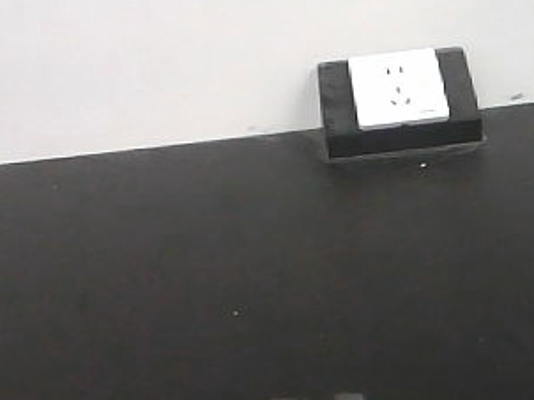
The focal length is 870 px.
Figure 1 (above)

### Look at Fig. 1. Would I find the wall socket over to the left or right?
right

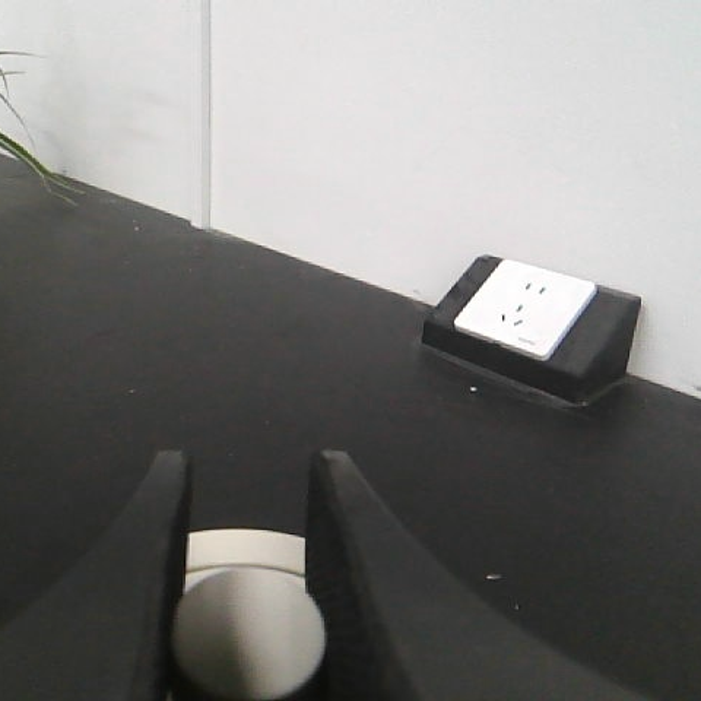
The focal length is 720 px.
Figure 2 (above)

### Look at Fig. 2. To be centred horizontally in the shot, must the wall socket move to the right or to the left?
left

